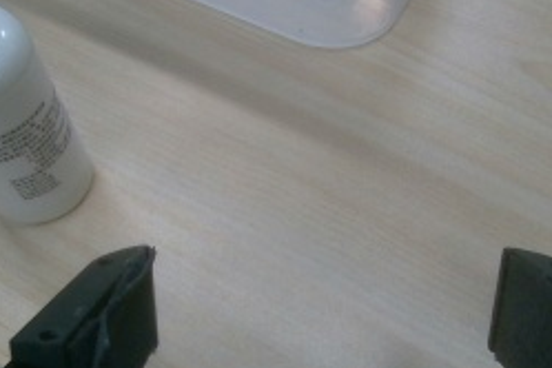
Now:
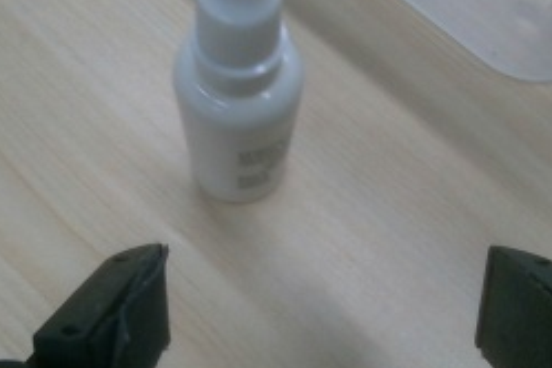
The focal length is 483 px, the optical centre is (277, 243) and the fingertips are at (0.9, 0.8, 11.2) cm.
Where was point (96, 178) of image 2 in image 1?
out of view
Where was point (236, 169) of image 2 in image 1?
out of view
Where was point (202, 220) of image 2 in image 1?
[3, 249]
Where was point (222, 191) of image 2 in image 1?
[17, 211]
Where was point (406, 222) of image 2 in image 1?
[236, 203]
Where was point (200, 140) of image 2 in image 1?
out of view
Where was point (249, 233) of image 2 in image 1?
[59, 252]
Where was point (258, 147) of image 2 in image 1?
[0, 131]
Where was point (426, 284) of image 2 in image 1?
[269, 262]
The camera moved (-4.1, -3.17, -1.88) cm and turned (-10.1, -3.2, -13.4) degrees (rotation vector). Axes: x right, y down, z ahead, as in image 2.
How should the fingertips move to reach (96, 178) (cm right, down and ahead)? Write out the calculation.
Same point in image 1: out of view, so can't triangulate
Estimated depth ≈ 15.5 cm
Right of the camera = (x - centre x) * depth / focal length = (96 - 277) * 15.5 / 483 = -5.8 cm
Down from the camera = (y - centre y) * depth / focal length = (178 - 243) * 15.5 / 483 = -2.1 cm
From the fingertips = (right, down, depth) - fingertips = (-5.8, -2.1, 15.5) - (0.9, 0.8, 11.2) = (-6.7, -2.9, 4.3) cm
If I closed now, would that point be between the fingertips? no
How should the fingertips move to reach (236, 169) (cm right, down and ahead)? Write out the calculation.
Same point in image 1: out of view, so can't triangulate
Estimated depth ≈ 13.0 cm
Right of the camera = (x - centre x) * depth / focal length = (236 - 277) * 13.0 / 483 = -1.1 cm
Down from the camera = (y - centre y) * depth / focal length = (169 - 243) * 13.0 / 483 = -2.0 cm
From the fingertips = (right, down, depth) - fingertips = (-1.1, -2.0, 13.0) - (0.9, 0.8, 11.2) = (-2.0, -2.8, 1.8) cm
If I closed now, would that point be between the fingertips? no
